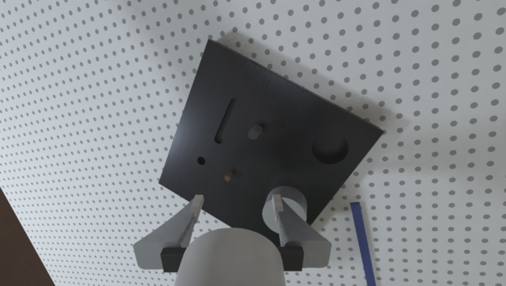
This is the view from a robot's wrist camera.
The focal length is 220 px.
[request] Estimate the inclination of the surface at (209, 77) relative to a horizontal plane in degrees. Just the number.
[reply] 0
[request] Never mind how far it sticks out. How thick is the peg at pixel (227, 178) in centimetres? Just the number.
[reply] 0.6
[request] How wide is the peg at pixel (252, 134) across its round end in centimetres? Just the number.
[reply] 0.9
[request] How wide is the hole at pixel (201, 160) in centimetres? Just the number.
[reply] 1.0
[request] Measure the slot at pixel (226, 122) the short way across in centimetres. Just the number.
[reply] 1.0
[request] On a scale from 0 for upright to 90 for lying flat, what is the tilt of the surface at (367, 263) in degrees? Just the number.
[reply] 90
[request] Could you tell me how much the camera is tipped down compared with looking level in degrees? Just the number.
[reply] 67
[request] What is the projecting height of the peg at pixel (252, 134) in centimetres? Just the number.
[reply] 1.8
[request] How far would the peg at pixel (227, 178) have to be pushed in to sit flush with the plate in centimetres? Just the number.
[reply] 1.0
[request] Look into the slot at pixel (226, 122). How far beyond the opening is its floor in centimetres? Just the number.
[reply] 0.5
